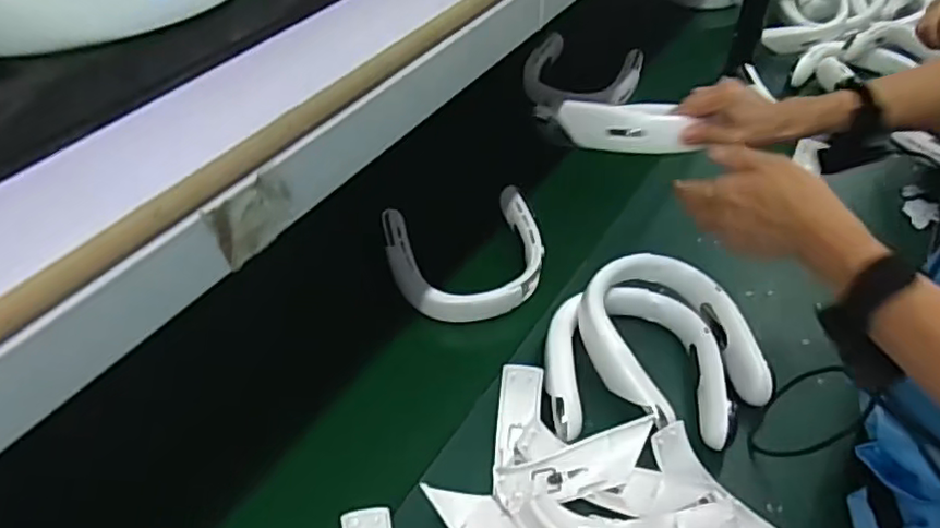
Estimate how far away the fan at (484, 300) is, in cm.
90.2
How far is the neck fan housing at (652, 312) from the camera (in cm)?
75.8
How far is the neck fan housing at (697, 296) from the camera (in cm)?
75.1
